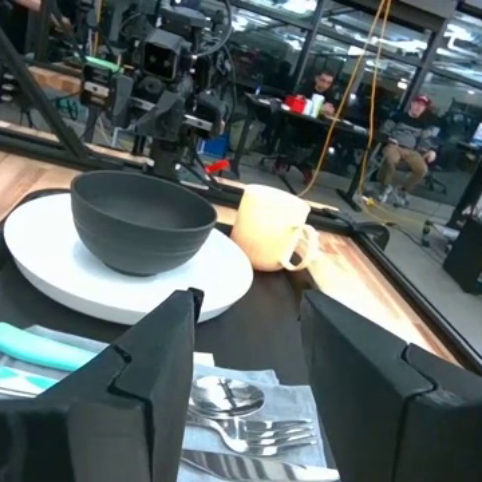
left/right distance from the fingertips to the spoon Left by 0.3 cm
How much should the claw move across and up or down to aim at the fork seen at column 261, row 446? Right by 2.1 cm, down by 17.9 cm
If the gripper were to line up with the plain teal handle seen at column 32, row 348, would it shift left or right? Left
Need the vertical delta between the gripper's pointing axis and the spoon in end-effector coordinates. Down by 16.4 cm
With 8.7 cm more along my pointing direction, would I still be short of the spoon? Return a boolean. True
how far is the plain teal handle seen at column 32, row 348 in front of gripper along the direction its pointing 15.7 cm
To have my jaws aim straight at the plain teal handle seen at column 32, row 348, which way in my camera view: up or down? Down
